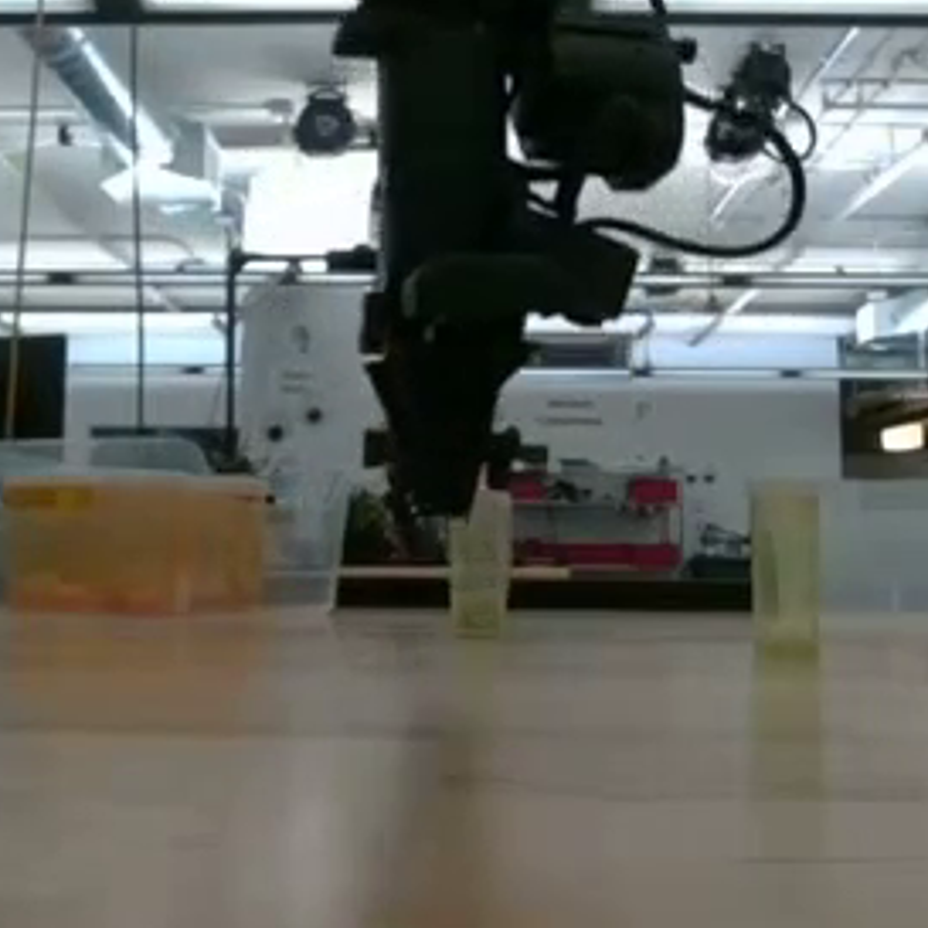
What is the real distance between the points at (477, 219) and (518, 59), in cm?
8.8
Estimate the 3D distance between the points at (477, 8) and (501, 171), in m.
0.113
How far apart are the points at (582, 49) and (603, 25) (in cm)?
3.1
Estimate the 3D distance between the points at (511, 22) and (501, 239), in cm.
10.0
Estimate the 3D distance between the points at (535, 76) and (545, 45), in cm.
1.4
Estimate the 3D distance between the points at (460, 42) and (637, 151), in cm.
9.3
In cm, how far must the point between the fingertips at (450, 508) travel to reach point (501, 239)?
11.8
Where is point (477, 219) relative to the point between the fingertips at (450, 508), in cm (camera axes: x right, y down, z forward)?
1.1, -12.2, -2.2
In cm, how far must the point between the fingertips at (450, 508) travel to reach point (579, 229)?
13.2
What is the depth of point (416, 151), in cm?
46.2
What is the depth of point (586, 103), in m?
0.475
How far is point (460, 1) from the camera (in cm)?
49.4
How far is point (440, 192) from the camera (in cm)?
45.9
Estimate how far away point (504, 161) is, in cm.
47.7
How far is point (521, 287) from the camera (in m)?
0.397
